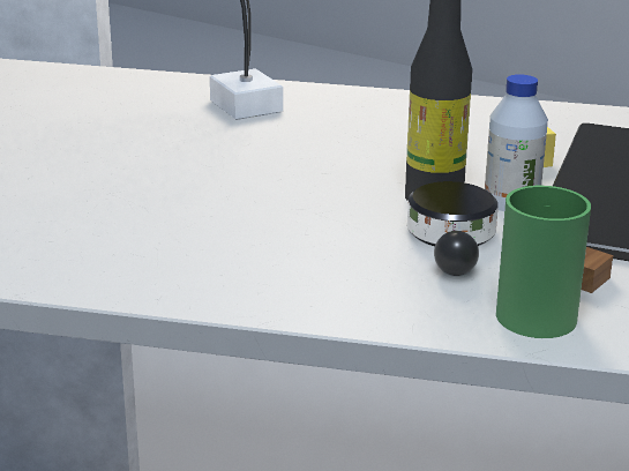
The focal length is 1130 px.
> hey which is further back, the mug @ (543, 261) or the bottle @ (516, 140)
the bottle
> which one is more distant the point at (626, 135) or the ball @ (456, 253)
the point at (626, 135)
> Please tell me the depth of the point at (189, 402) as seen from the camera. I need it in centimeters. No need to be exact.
243 centimeters
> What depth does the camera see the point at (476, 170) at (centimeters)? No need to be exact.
122 centimeters
